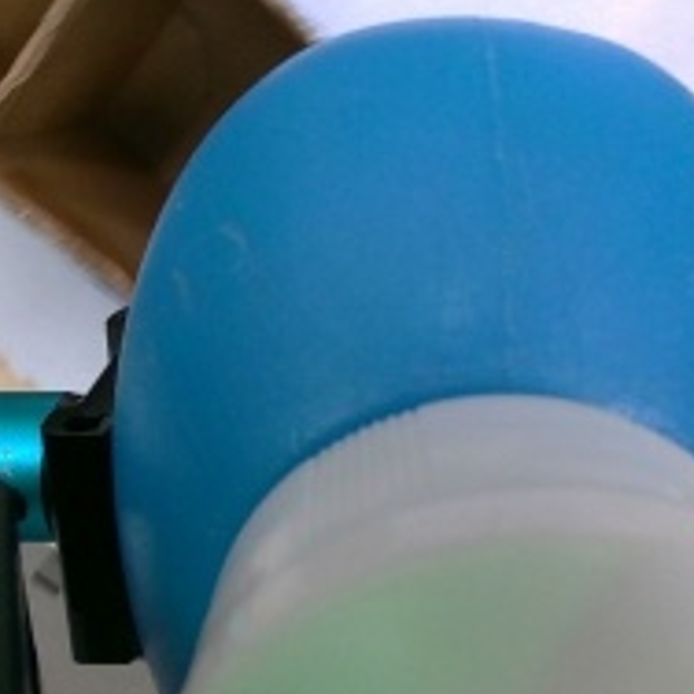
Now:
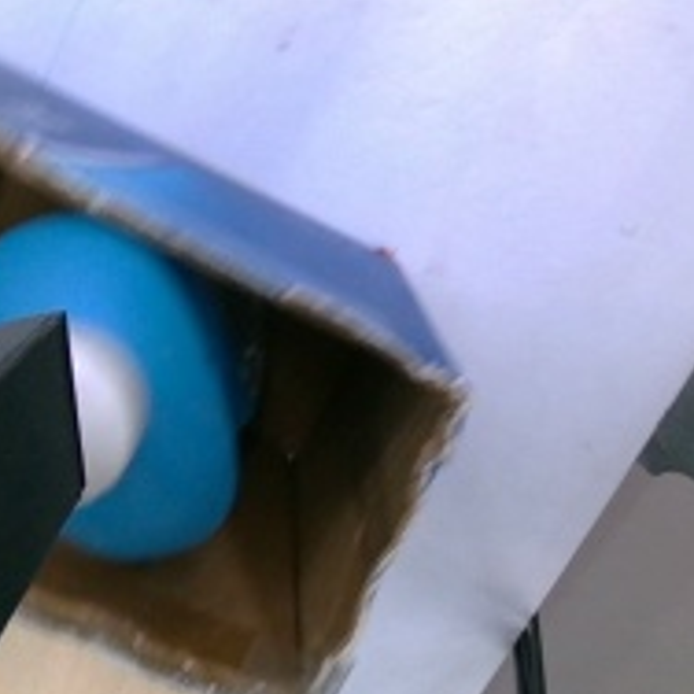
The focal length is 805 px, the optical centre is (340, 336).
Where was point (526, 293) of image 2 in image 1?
hidden
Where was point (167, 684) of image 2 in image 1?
hidden
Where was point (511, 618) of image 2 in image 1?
hidden
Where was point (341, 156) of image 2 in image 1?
hidden
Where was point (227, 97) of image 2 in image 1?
[361, 17]
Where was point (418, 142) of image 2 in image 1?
hidden
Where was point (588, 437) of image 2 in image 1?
hidden
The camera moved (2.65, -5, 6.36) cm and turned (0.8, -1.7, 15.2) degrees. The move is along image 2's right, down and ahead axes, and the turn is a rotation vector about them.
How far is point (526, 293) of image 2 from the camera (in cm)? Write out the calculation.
Match in image 1: hidden, so can't triangulate
Depth by eye ≈ 34.1 cm
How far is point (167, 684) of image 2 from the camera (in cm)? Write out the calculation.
Match in image 1: hidden, so can't triangulate
Depth by eye ≈ 38.3 cm
